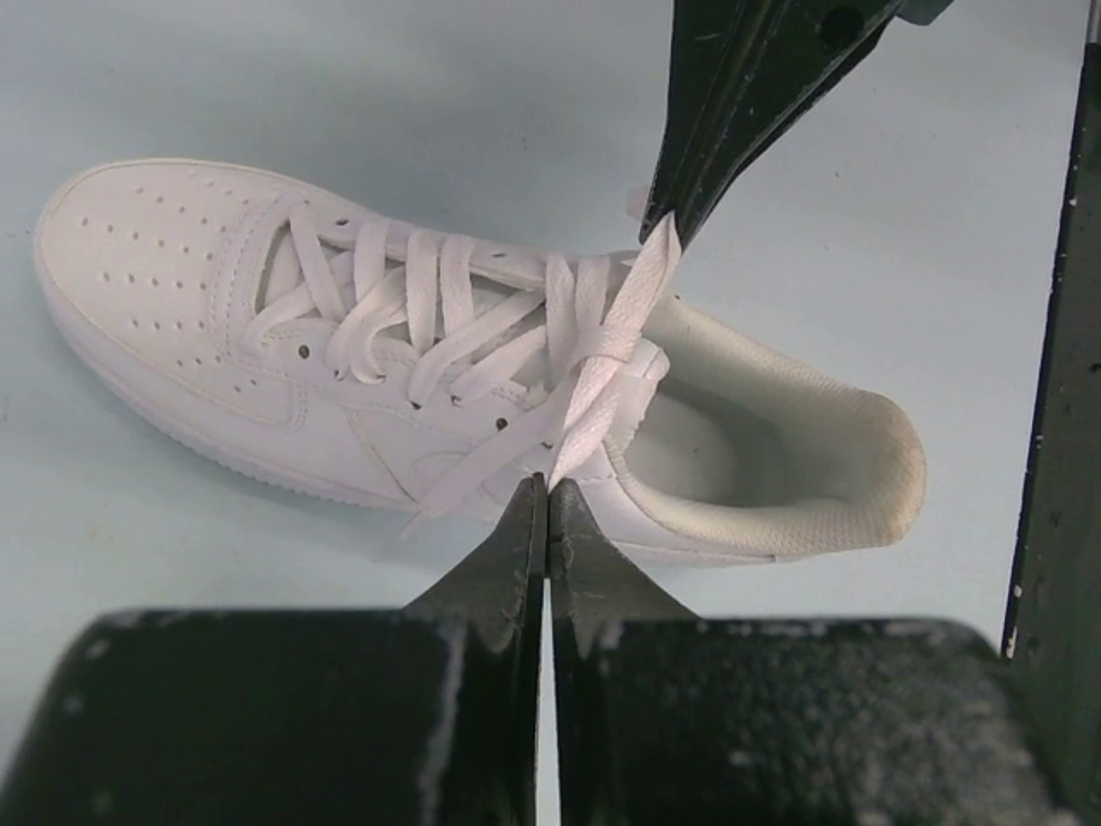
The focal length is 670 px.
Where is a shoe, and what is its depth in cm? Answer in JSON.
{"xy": [356, 357], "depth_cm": 18.1}
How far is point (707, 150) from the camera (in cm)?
15.6
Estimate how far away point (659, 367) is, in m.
0.185
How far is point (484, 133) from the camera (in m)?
0.289
